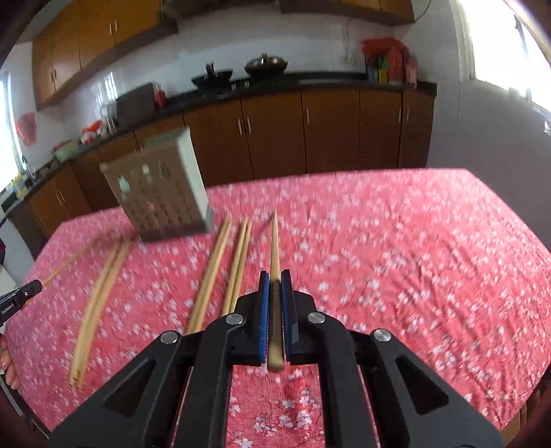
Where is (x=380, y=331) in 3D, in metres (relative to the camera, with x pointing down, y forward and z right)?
(0.040, 0.066, 0.040)

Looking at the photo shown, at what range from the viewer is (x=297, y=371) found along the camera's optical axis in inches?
5.86

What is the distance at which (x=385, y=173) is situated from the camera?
405mm

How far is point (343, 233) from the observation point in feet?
0.91

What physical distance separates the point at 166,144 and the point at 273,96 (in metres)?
1.18

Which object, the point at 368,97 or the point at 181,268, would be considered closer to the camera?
the point at 181,268

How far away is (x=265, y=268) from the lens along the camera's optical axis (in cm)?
24.5

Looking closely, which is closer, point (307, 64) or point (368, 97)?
point (368, 97)

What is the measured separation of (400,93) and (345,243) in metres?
1.58

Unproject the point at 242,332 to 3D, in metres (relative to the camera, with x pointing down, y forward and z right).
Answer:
(0.042, 0.075, -0.013)

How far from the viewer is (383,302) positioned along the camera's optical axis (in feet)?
0.62

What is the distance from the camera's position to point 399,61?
3.680 ft

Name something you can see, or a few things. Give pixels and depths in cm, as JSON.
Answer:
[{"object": "holder", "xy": [162, 193], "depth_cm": 25.7}, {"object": "brown cupboards", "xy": [275, 135], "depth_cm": 132.0}]

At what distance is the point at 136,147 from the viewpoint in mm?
1200

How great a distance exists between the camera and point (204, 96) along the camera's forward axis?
1.24 m

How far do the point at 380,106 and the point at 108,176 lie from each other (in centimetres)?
161.1

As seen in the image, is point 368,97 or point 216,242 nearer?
point 216,242

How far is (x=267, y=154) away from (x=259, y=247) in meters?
1.23
